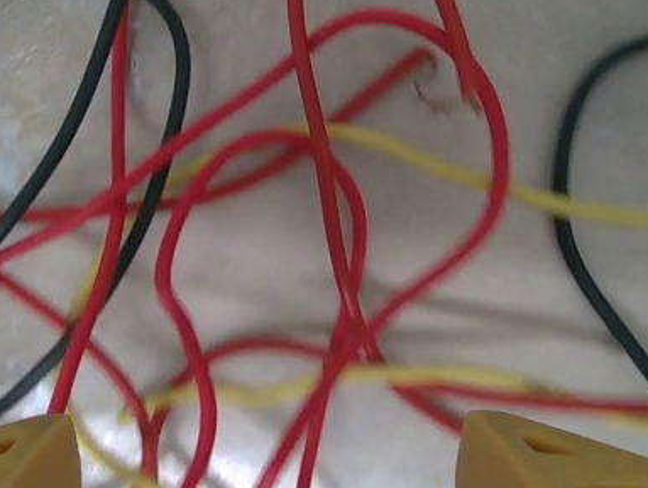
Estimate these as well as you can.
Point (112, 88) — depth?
~14.3 centimeters
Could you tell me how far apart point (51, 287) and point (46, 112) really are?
~4.1 centimeters
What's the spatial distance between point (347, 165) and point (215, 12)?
~4.4 centimeters
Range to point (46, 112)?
~14.6 centimeters
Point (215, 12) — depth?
~14.0 centimeters
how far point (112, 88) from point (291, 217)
~4.9 centimeters
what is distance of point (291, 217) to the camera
~14.6 centimeters
